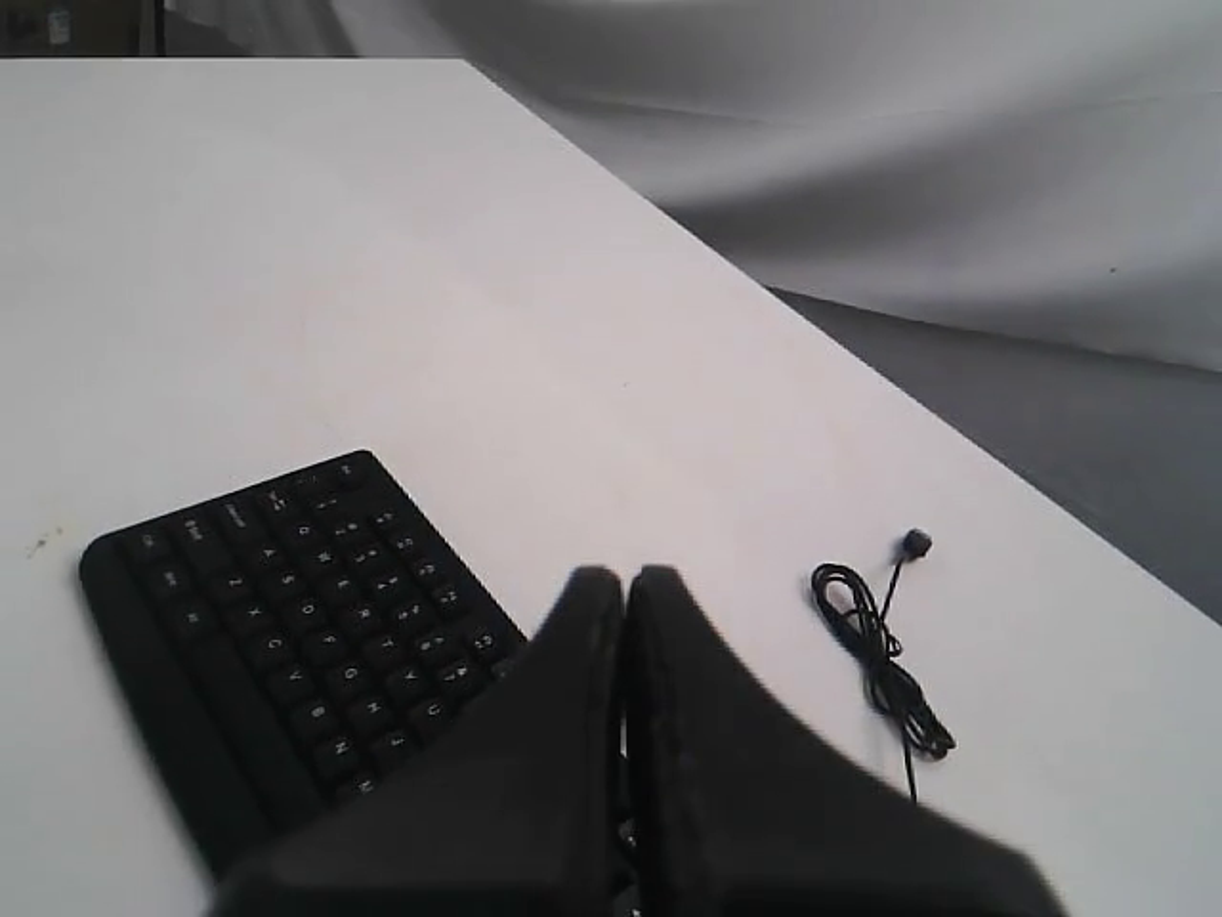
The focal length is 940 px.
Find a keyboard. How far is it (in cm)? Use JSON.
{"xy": [298, 635], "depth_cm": 40.1}
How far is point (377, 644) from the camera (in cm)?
40.5
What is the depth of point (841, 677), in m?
0.479
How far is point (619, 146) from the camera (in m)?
1.089
